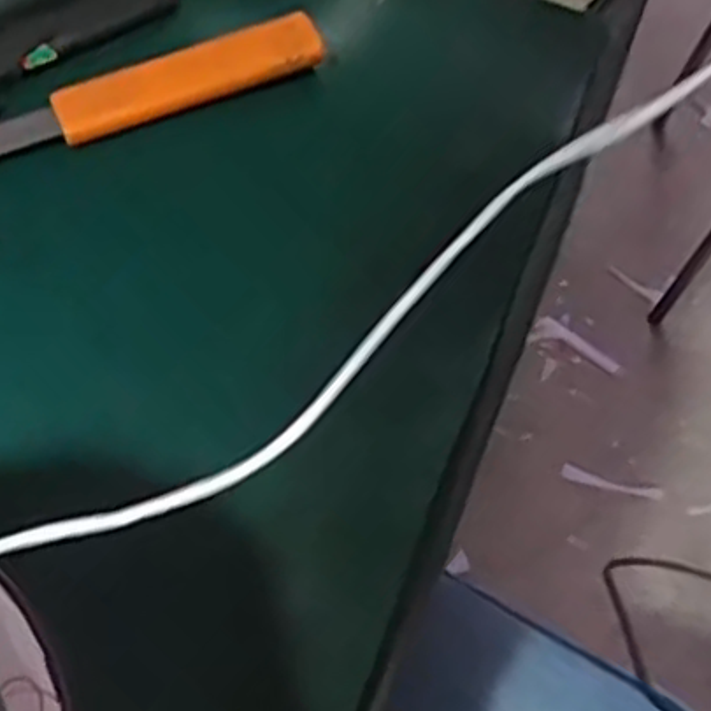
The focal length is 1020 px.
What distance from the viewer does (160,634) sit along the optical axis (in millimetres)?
361

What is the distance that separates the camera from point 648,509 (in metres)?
1.264

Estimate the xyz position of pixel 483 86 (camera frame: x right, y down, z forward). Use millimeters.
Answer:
(59, -124, 500)

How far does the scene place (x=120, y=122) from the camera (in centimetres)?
44.8

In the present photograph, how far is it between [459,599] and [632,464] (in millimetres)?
755

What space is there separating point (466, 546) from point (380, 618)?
2.824 feet

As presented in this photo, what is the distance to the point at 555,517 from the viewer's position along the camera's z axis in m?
1.231

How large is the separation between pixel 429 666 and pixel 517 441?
727 mm

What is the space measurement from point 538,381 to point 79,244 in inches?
38.55

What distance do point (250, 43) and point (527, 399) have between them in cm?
90.2

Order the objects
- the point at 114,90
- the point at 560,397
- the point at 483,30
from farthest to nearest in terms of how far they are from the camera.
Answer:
1. the point at 560,397
2. the point at 483,30
3. the point at 114,90

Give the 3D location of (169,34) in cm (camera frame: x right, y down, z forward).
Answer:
(-8.9, -15.1, 49.3)

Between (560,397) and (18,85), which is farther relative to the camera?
(560,397)

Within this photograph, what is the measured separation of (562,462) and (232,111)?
891 millimetres

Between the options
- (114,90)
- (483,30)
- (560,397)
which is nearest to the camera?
(114,90)

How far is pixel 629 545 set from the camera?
1.239 meters

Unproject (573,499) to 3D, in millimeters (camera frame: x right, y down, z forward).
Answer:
(260, 175, 1251)

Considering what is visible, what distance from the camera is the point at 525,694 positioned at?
1.815 feet

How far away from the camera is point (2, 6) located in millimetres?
468

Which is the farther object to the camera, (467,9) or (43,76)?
(467,9)

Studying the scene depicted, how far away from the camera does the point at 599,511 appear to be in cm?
125.2

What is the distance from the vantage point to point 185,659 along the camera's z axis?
36.1cm
